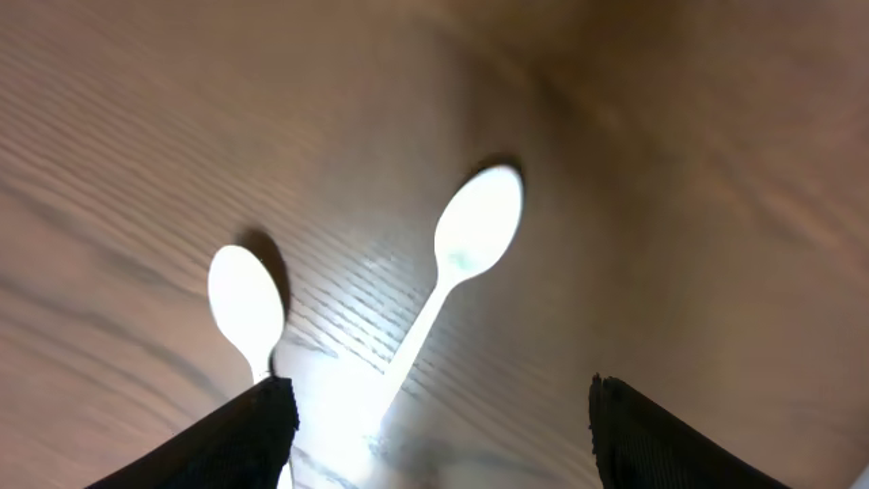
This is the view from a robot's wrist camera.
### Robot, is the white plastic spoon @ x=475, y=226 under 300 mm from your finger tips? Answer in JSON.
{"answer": true}

